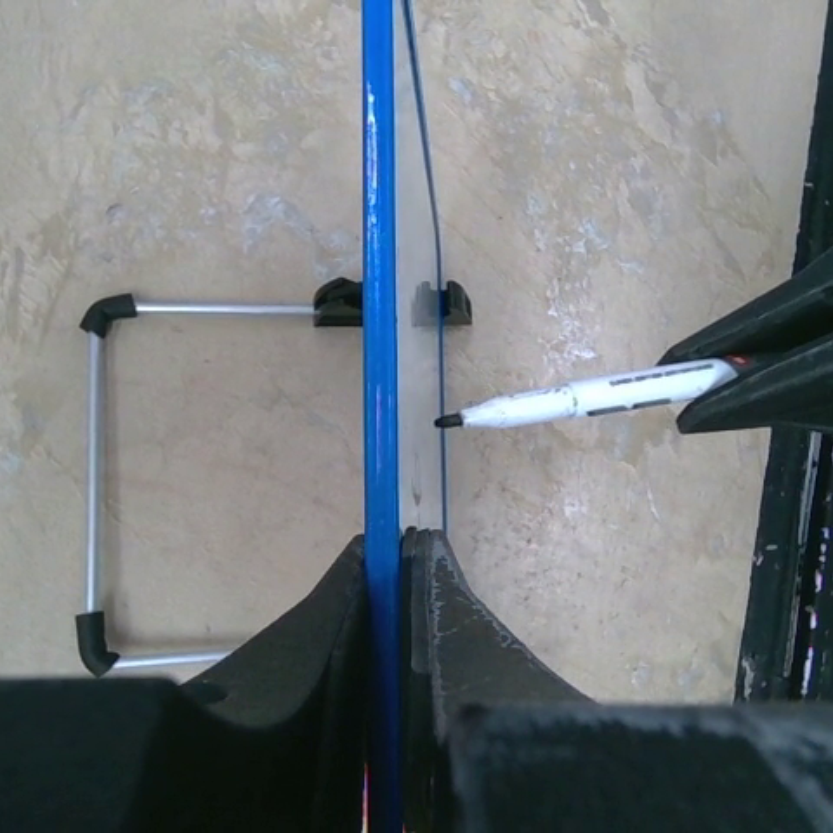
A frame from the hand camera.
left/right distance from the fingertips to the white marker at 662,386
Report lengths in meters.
right 0.064 m
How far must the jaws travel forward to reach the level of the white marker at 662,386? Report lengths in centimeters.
5.3 cm
